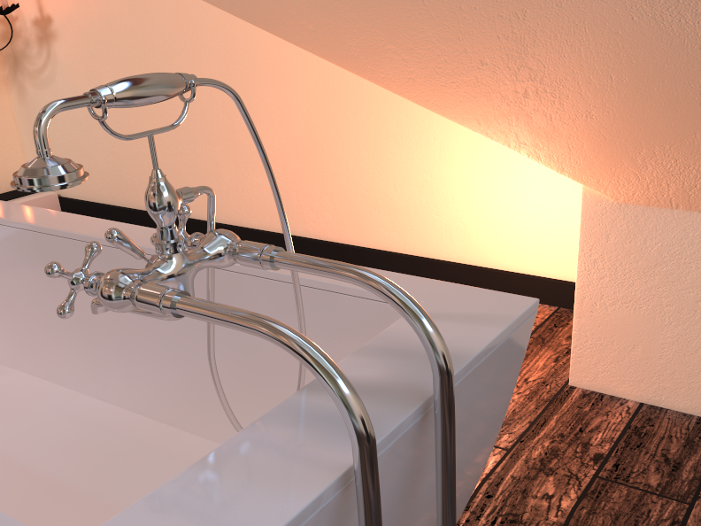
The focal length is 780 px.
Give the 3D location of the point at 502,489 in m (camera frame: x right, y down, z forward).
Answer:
(0.35, 0.52, 1.79)

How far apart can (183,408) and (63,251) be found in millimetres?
411

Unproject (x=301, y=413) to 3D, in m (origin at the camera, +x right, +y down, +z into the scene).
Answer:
(-0.05, 0.17, 0.87)

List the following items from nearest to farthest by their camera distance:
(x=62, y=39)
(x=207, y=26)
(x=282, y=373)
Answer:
(x=282, y=373)
(x=207, y=26)
(x=62, y=39)

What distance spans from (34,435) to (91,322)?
25cm

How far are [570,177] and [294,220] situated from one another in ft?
5.21

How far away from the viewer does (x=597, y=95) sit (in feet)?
5.37

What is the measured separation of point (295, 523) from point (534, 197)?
2102mm

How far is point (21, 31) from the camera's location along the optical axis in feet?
12.7

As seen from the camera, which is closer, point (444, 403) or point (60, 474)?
point (444, 403)

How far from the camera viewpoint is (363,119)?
2931mm

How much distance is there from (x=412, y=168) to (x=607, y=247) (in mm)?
1035

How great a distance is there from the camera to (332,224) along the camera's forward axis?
3198mm

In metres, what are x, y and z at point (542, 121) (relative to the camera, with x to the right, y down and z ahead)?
(0.44, -0.32, 1.78)

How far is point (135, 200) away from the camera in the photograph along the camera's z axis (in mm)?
3852

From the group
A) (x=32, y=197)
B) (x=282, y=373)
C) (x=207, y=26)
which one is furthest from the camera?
(x=32, y=197)

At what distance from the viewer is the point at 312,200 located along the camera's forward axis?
3.21 metres

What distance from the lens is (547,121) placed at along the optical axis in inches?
69.9

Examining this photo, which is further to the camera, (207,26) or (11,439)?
(207,26)

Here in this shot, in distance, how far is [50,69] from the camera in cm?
386

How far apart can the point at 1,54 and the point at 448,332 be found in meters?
3.74

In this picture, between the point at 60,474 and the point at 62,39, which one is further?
the point at 62,39

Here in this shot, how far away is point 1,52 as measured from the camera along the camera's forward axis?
13.2ft
